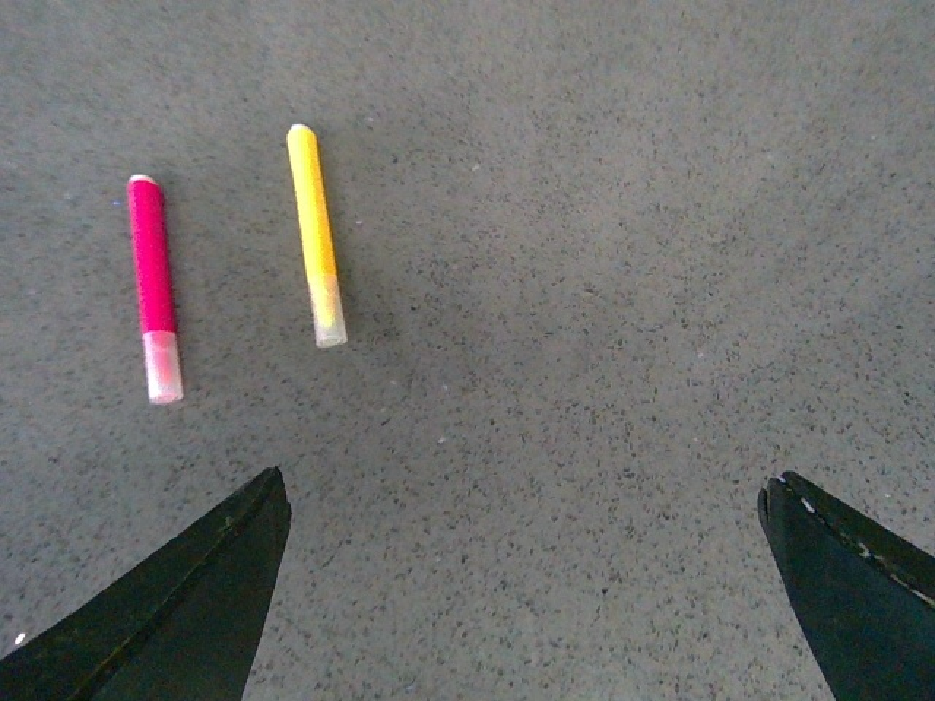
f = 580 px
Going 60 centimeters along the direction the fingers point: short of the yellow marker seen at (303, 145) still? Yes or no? No
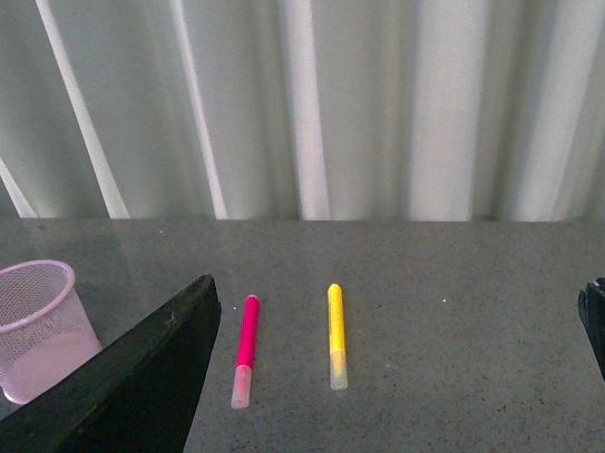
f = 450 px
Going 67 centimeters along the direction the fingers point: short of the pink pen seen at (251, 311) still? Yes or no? No
